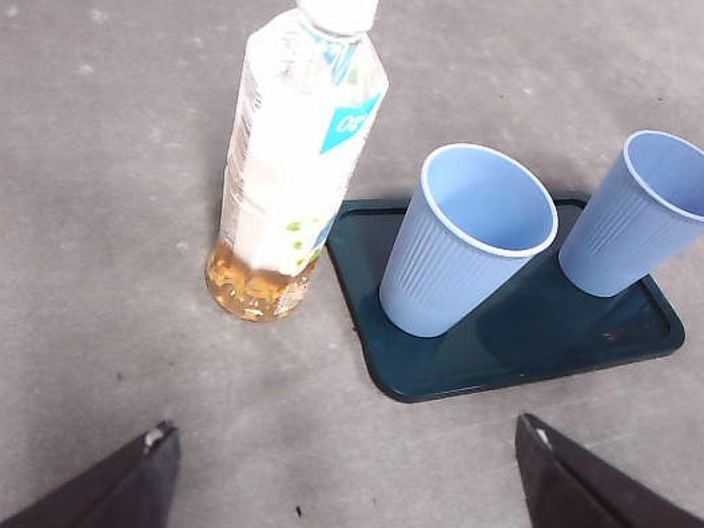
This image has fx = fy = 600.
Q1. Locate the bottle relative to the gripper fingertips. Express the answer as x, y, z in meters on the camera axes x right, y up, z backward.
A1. (-0.015, 0.115, -0.124)

